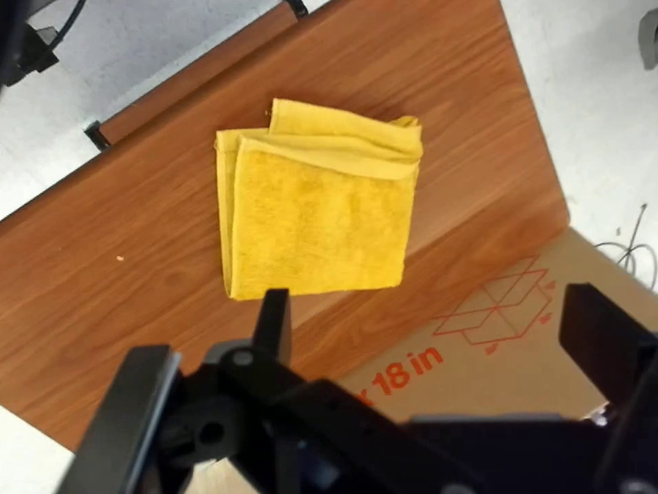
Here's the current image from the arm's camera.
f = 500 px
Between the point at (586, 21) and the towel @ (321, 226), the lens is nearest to the towel @ (321, 226).
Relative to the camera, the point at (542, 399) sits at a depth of 44.7 centimeters.
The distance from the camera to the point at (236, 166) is 44.2 centimeters.
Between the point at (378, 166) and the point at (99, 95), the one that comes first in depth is the point at (378, 166).
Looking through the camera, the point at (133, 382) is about 10.3 centimeters away.
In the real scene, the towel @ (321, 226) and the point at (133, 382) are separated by 37.8 centimeters, point to point.
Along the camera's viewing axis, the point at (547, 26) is 126.8 centimeters out.
